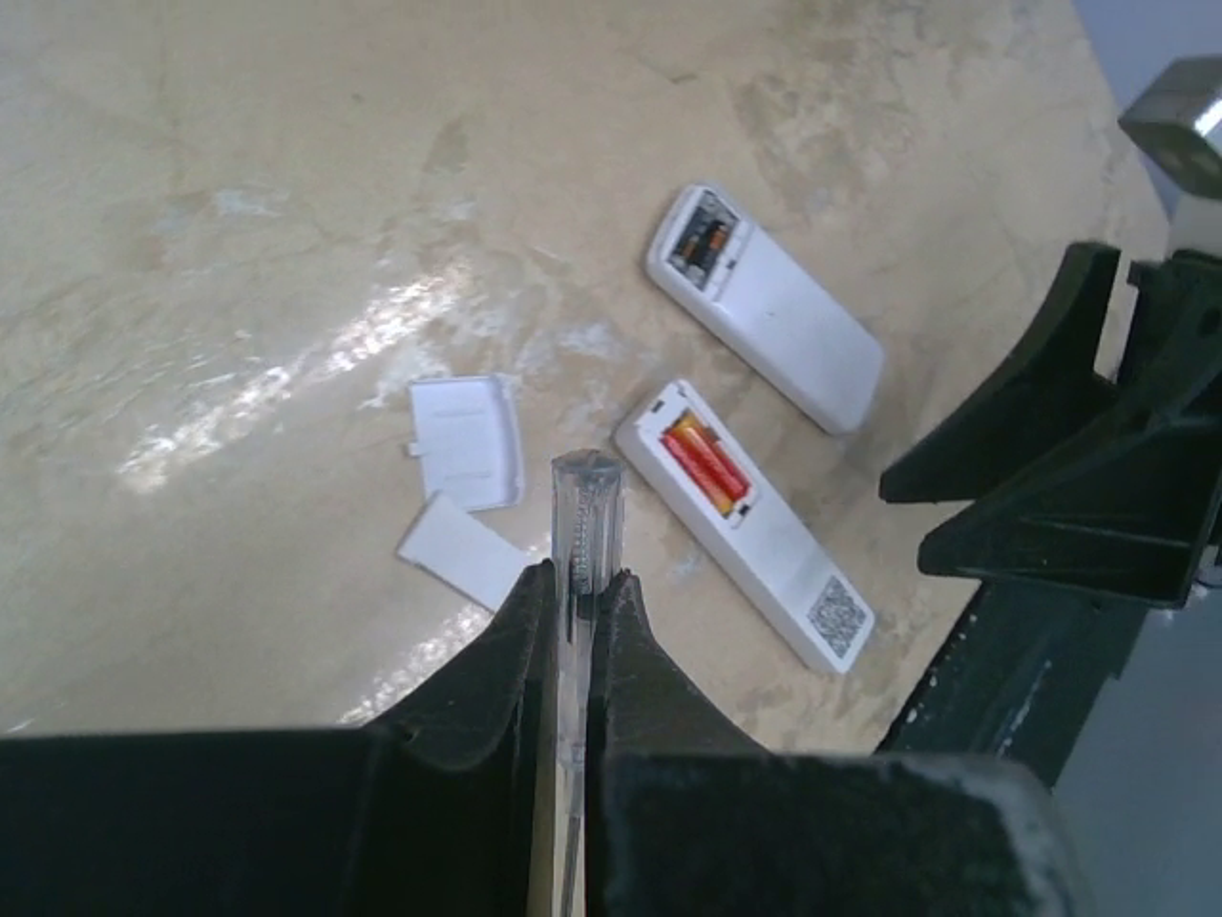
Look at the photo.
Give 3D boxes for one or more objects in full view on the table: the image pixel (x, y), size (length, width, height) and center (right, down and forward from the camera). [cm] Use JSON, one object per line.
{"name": "white remote control", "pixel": [674, 440], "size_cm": [14.8, 3.9, 1.9], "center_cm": [5.8, 3.3, 31.8]}

